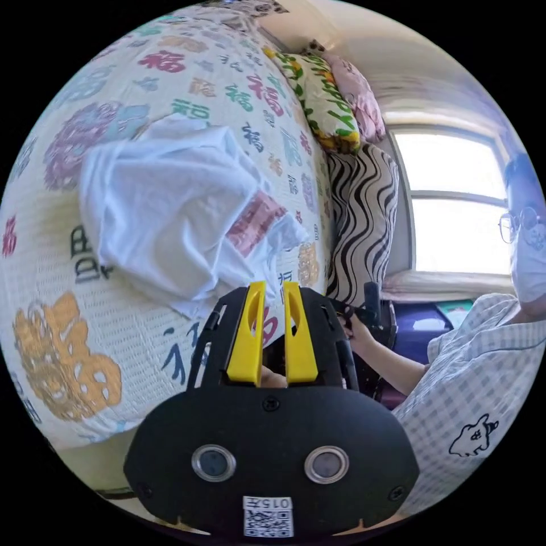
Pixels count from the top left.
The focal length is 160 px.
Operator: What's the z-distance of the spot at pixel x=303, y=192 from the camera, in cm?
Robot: 54.1 cm
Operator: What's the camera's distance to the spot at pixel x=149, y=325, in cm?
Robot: 17.9 cm
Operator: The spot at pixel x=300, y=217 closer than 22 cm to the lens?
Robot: No
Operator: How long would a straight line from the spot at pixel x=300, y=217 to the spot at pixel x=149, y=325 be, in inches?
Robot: 19.6 in
